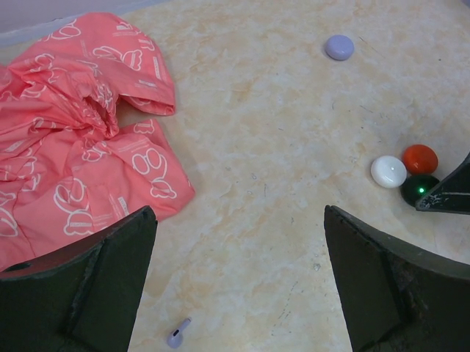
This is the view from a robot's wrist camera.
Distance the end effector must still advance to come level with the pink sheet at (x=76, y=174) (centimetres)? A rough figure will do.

Roughly 11cm

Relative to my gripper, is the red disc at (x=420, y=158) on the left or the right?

Right

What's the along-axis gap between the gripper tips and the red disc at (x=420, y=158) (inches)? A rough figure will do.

Roughly 8in

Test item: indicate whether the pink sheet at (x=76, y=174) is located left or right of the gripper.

Left

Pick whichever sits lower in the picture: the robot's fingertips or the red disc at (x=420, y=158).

The robot's fingertips

